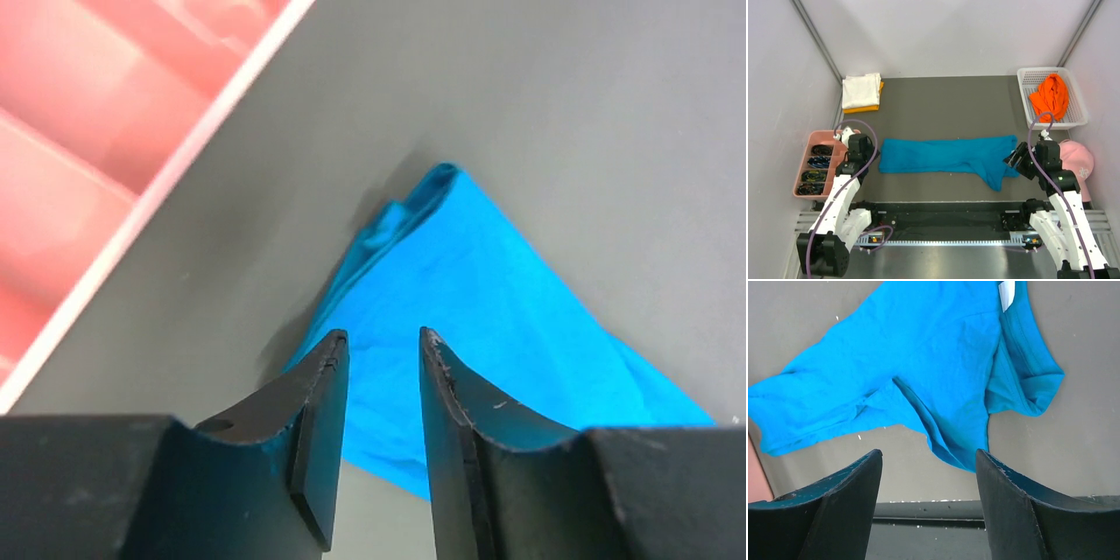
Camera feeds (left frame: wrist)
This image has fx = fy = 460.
Tell me how much farther the gripper must advance to line up with the cloth seen at (489, 292). Give it in metres. Reply in plain English.
Answer:
The approach depth from the fingertips to the cloth seen at (489, 292) is about 0.089 m.
Where is the cloth seen at (489, 292) left-right relative to the gripper fingers, and how far (metres)? Reply in plain English.
Answer:
To line the gripper up with the cloth seen at (489, 292), it needs to move 0.064 m right.
